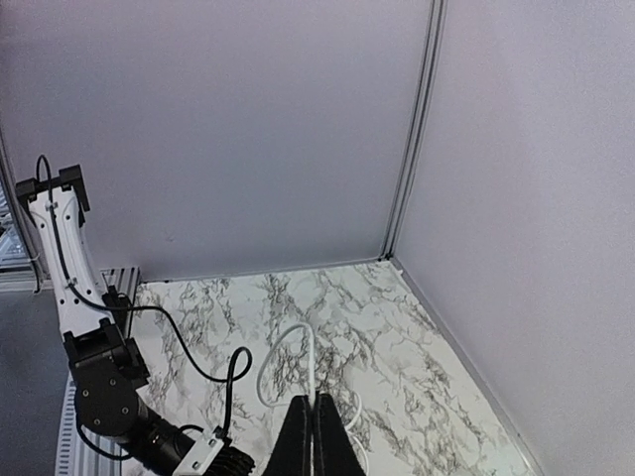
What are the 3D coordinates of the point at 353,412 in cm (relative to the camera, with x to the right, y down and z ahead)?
(8.2, 32.5, 57.1)

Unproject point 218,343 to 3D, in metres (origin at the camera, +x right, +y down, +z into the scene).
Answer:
(-0.190, 0.227, 0.677)

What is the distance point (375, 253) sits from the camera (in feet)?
3.469

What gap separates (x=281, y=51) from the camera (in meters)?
0.664

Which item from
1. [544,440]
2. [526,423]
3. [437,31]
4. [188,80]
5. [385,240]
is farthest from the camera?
[385,240]

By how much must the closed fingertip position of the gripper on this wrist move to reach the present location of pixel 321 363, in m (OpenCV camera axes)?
(0.024, 0.207, 0.568)

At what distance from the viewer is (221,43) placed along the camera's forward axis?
2.037 ft

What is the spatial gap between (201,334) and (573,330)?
718 millimetres

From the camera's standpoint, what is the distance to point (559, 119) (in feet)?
1.447

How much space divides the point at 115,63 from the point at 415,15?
27.18 inches

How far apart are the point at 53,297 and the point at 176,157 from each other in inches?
19.36

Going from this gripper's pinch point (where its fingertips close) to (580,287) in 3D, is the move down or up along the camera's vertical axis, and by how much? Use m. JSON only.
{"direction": "down", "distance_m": 0.031}

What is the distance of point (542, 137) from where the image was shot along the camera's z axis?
18.99 inches

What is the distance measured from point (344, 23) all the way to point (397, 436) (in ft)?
2.784

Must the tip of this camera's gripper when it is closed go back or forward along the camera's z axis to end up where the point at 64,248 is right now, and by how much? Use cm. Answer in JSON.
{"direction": "forward", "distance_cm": 22.5}

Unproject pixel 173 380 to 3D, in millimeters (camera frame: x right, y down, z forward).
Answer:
(-262, 278, 583)

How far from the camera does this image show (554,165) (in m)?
0.466

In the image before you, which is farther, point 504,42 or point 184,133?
point 184,133

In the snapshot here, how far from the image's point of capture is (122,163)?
2.276 ft

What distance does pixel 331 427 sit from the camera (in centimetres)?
7.3

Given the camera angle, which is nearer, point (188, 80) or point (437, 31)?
point (188, 80)

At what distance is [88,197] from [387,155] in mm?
771

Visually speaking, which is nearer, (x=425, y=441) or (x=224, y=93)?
(x=425, y=441)

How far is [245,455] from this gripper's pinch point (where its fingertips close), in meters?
0.189

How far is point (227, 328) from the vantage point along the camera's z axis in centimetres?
71.6

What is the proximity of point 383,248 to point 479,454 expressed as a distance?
0.680m

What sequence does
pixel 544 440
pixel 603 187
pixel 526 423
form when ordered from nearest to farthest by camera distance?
pixel 603 187, pixel 544 440, pixel 526 423
